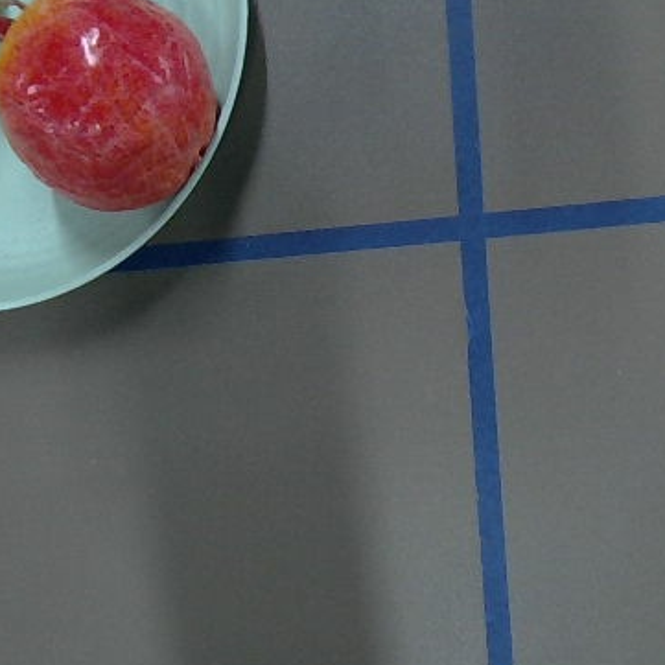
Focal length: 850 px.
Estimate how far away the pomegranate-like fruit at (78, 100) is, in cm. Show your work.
Physical size ≈ 7.4 cm
Edges: (1, 123), (205, 64)
Apparent size = √((205 - 1)² + (123 - 64)²) = 212 px
Depth = focal length · physical size / apparent size = 850 · 7.4 / 212 = 29.7 cm
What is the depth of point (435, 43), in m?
0.342
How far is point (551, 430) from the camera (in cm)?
34.6
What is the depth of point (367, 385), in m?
0.353
